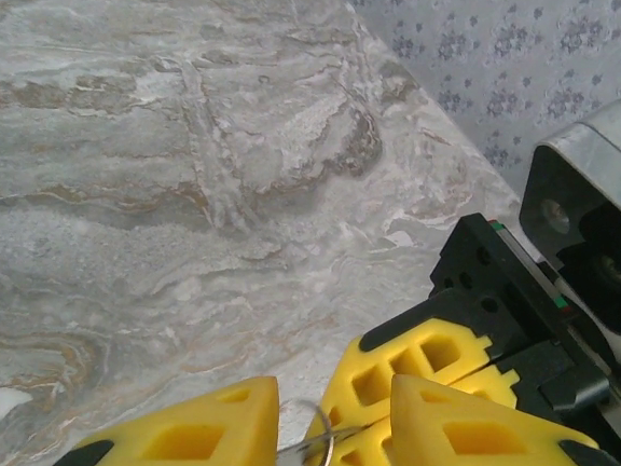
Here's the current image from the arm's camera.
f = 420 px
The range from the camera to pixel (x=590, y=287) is 10.6 cm.
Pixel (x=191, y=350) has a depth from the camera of 32.5 cm.
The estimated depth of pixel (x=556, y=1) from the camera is 52.2 cm.
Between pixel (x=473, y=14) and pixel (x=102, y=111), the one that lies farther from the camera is pixel (x=473, y=14).
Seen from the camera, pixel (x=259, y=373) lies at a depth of 33.8 cm.
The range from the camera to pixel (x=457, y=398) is 7.6 cm.
